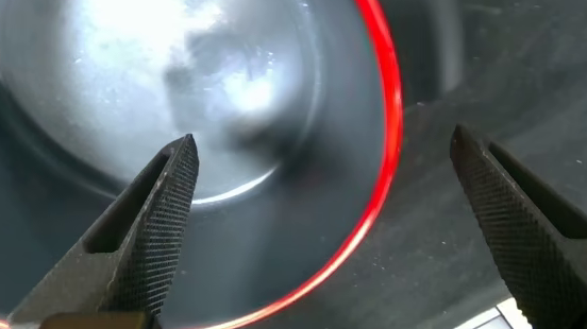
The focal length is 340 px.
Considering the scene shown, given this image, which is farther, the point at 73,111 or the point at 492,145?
the point at 73,111

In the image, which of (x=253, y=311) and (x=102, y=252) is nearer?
(x=102, y=252)

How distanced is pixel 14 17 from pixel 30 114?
0.123 ft

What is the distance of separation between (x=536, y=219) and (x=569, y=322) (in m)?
0.021

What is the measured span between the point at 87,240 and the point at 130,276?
0.044ft

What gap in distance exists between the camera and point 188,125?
14.9 cm

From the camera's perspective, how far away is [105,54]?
0.428 feet

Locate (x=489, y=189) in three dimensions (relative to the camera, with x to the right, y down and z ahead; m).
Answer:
(0.054, 0.007, 0.094)

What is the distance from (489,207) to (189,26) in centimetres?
11.9

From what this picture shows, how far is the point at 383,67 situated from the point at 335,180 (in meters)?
0.064

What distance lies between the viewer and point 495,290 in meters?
0.247

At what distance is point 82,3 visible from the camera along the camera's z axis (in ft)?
0.394

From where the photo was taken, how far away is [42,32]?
0.123 meters

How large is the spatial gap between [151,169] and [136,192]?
1.0cm

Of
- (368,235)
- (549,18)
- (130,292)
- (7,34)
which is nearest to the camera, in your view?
(130,292)

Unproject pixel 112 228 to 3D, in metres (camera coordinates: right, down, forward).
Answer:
(-0.044, 0.016, 0.084)

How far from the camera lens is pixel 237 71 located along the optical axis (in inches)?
5.51

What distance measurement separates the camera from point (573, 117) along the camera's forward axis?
17.2 cm

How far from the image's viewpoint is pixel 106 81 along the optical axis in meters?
0.136

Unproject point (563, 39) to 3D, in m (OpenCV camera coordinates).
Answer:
(0.121, -0.056, 0.149)

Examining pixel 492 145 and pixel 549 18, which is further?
pixel 549 18

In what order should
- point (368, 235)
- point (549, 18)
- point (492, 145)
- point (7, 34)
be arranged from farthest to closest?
point (368, 235) > point (549, 18) > point (7, 34) > point (492, 145)

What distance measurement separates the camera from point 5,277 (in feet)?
0.390
